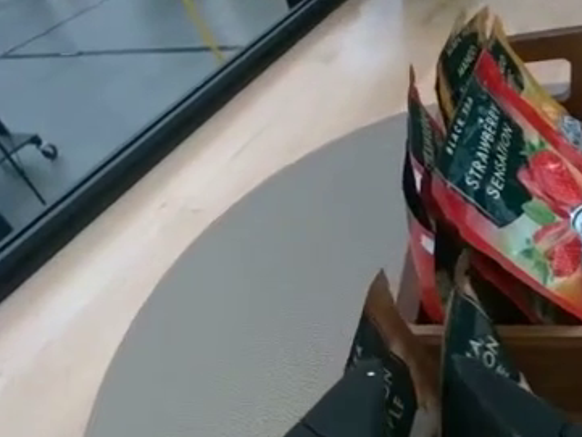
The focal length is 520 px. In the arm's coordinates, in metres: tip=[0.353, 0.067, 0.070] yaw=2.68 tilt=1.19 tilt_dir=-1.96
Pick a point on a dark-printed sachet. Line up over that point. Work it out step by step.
Dark-printed sachet: pixel (463, 332)
Going straight down, the gripper lands at: (423, 430)
Error right in the picture ≈ 0.011 m
Error up in the picture ≈ 0.004 m
Picture right, in the arm's axes = (cos(yaw), sin(yaw)) = (cos(2.68), sin(2.68)) = (-0.895, 0.445)
Picture up, in the arm's axes = (-sin(yaw), cos(yaw)) = (-0.445, -0.895)
Move = error right × picture right + error up × picture up = 0.011 × (-0.895, 0.445) + 0.004 × (-0.445, -0.895) = (-0.012, 0.001) m
Goal = tip + move = (0.353, 0.067) + (-0.012, 0.001) = (0.341, 0.068) m
Length of the move = √((-0.012)² + 0.001²) = 0.012 m
Already lined up (within 0.02 m)? 0.012 < 0.02, so yes
